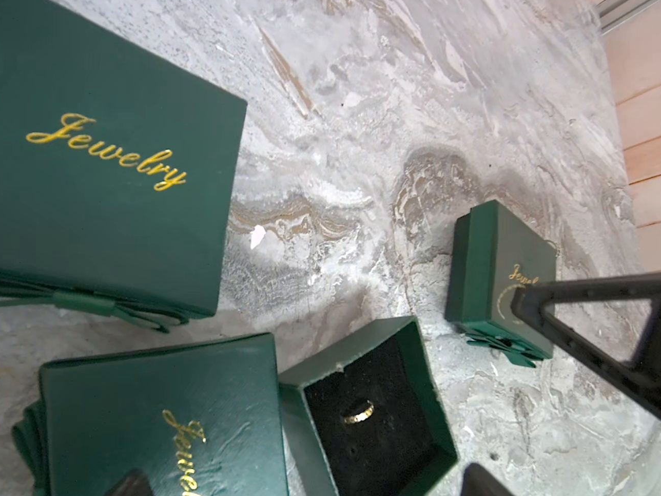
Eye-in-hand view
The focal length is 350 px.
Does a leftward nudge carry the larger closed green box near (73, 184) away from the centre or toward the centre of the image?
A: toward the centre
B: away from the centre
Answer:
B: away from the centre
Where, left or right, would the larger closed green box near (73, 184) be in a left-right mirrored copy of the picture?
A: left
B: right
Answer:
B: right
